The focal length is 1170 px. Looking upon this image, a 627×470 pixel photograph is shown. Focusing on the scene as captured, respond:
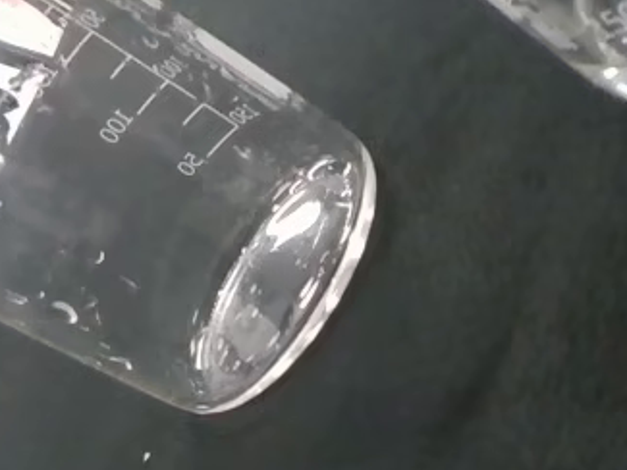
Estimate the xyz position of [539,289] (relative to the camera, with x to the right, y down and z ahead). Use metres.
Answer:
(0.030, 0.007, 0.153)

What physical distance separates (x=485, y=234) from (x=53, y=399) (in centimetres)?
17.2

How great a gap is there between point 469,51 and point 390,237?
3.9cm

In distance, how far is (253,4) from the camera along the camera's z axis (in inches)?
13.95

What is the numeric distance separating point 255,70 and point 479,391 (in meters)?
0.088

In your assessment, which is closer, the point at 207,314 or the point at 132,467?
the point at 207,314

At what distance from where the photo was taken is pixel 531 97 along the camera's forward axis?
0.183m

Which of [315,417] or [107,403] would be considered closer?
[315,417]

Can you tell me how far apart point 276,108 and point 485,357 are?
7.5 cm

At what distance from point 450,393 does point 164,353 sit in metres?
0.066

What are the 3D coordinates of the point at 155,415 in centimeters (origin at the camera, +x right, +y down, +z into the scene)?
(-3.3, 3.7, 24.5)

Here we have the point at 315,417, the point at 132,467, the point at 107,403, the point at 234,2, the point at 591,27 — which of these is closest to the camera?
the point at 591,27

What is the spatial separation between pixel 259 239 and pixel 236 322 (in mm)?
15

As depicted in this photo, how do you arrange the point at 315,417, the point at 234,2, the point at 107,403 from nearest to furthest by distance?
the point at 315,417, the point at 107,403, the point at 234,2

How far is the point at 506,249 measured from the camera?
16.5 centimetres

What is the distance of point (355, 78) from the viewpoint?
25.3 centimetres

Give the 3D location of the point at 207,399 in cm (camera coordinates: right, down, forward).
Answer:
(-1.9, 2.9, 21.1)

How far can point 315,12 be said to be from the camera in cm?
30.1

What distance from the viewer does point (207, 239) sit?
20.3 centimetres

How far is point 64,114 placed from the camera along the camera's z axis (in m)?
0.191

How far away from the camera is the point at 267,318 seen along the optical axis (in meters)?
0.204

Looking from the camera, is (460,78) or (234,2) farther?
(234,2)

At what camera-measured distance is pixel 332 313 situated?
201mm
